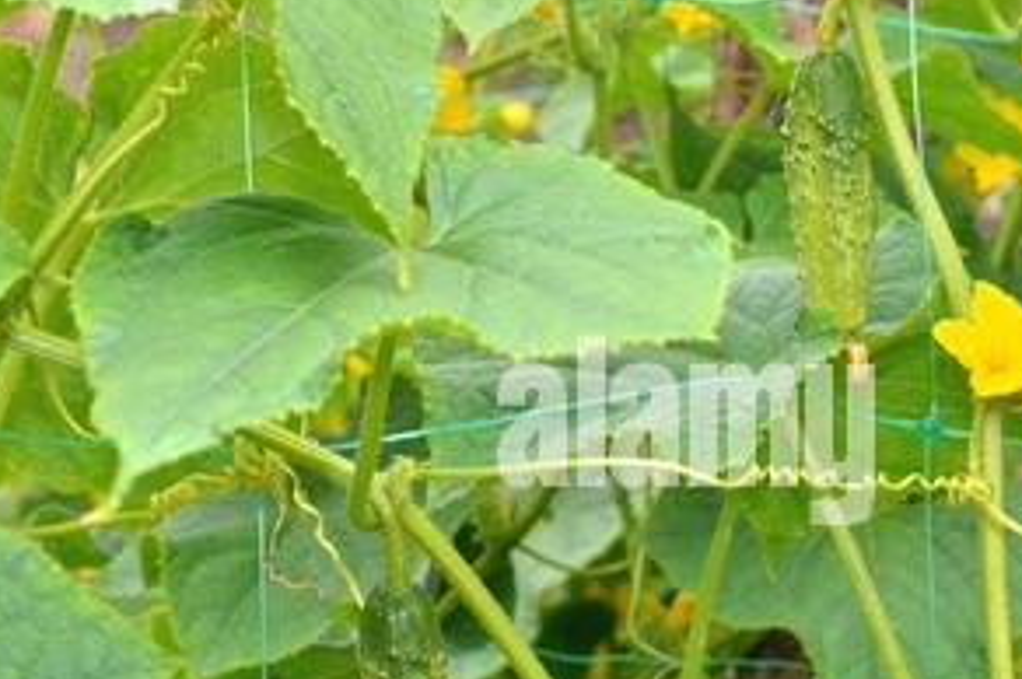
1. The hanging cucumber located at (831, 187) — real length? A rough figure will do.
0.1 meters
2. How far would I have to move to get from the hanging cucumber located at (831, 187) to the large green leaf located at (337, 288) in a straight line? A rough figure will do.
0.2 meters
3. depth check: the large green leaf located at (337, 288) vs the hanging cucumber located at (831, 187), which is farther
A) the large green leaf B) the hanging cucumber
B
